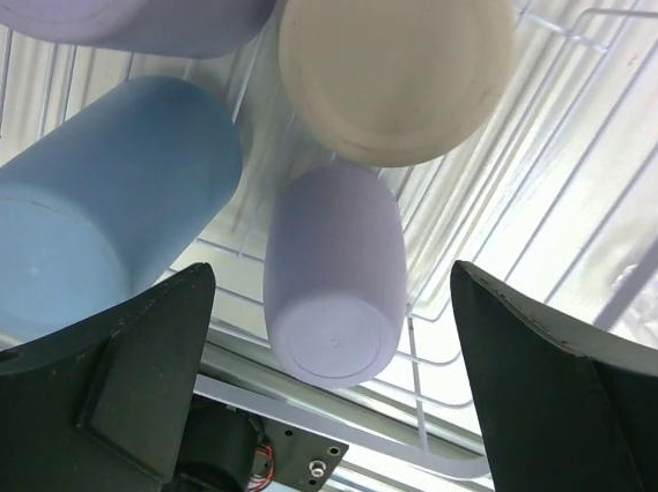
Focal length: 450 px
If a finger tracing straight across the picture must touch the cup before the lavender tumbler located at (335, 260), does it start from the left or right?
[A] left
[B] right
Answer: [A]
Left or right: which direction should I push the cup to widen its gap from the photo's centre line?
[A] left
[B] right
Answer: [A]
